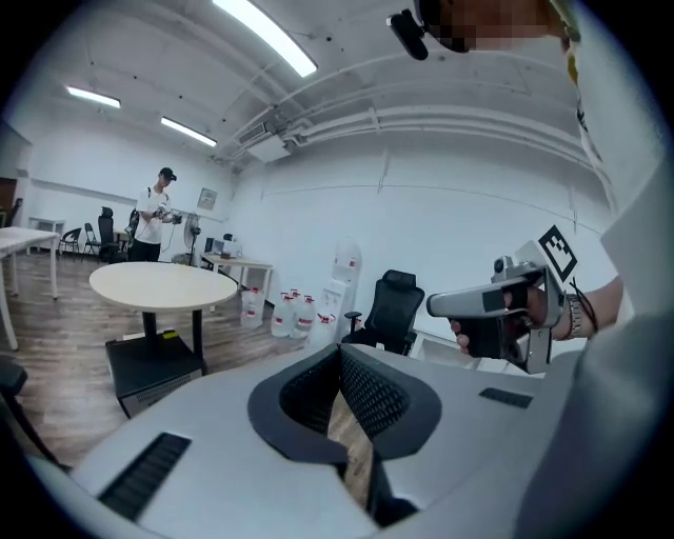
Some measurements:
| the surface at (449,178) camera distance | 1.61m |
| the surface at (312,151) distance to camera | 2.89m |
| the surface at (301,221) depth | 2.76m |
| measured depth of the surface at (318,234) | 2.52m |
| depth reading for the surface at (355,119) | 1.63m |
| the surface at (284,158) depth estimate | 3.34m |
